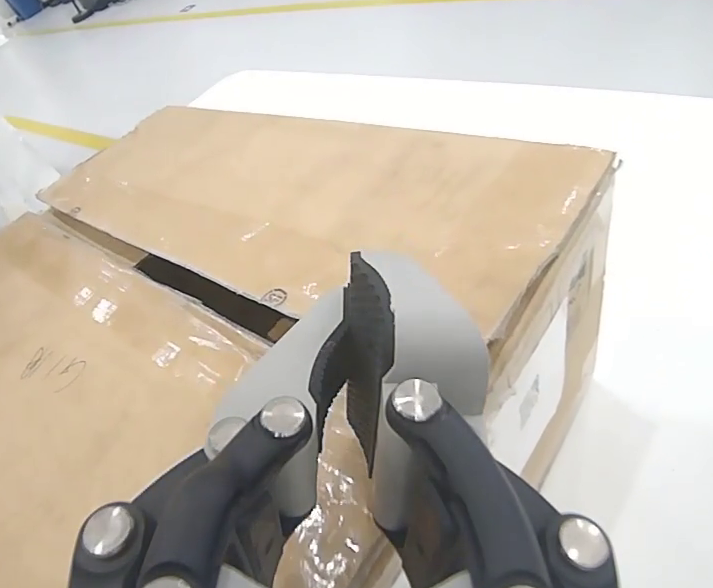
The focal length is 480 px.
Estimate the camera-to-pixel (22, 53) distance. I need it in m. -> 4.34 metres.
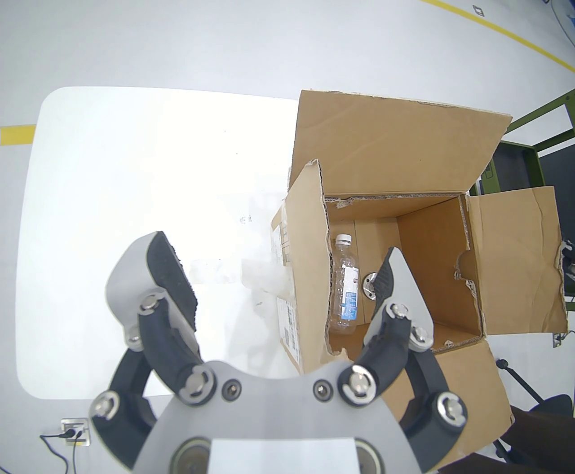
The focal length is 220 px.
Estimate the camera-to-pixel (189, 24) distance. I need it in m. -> 1.09 metres.
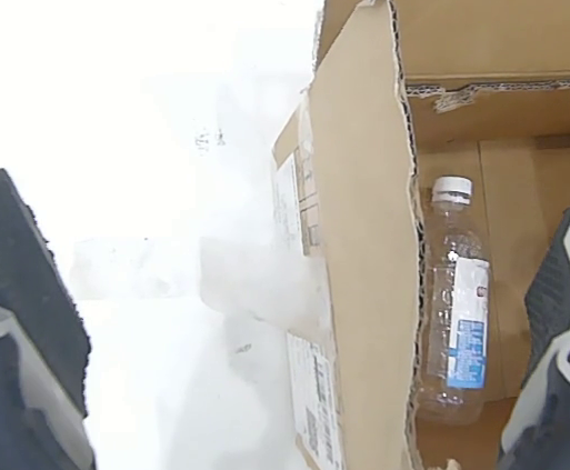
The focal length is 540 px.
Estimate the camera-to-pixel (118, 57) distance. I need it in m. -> 0.41 metres.
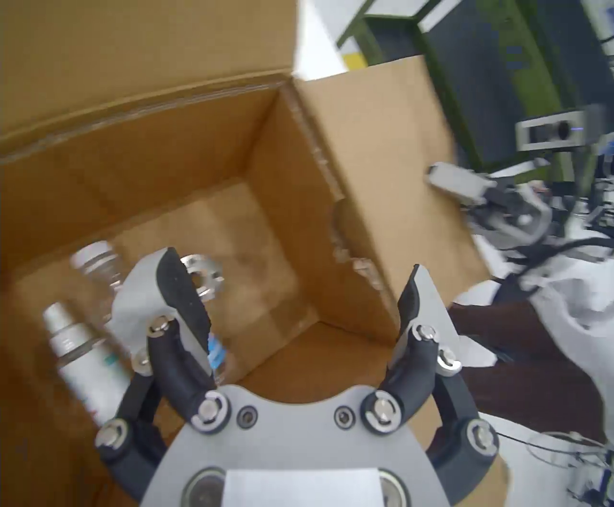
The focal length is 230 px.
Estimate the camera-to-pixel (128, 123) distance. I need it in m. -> 0.13 metres.
